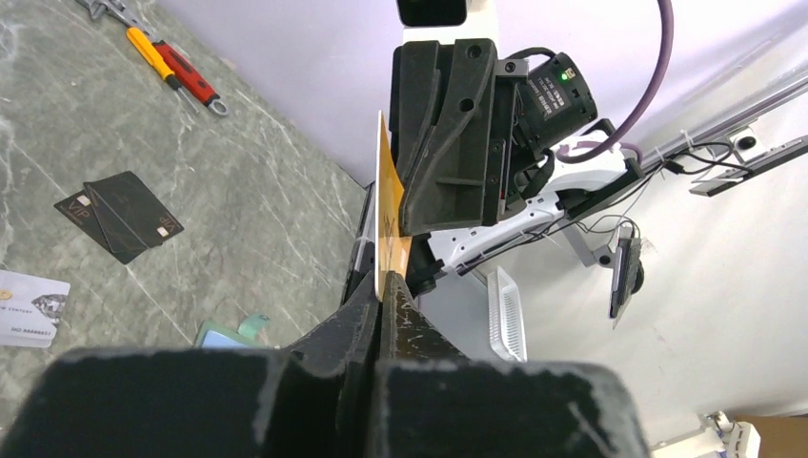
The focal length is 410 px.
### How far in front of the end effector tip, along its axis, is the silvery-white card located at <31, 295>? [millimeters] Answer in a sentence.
The axial distance from the jaws to the silvery-white card located at <31, 295> is 93mm.

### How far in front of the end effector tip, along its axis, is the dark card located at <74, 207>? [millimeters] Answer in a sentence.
The axial distance from the jaws to the dark card located at <74, 207> is 194mm.

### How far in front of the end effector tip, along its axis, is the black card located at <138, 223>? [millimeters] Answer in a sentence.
The axial distance from the jaws to the black card located at <138, 223> is 209mm.

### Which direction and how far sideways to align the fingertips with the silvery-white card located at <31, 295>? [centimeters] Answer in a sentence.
In the left-right direction, the silvery-white card located at <31, 295> is displaced from the claw by 31.1cm to the left.

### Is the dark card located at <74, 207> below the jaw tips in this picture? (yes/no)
No.

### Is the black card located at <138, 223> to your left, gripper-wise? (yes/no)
Yes.

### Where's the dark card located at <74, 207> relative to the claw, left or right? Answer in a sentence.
To grasp the dark card located at <74, 207>, the jaws have to slide left.

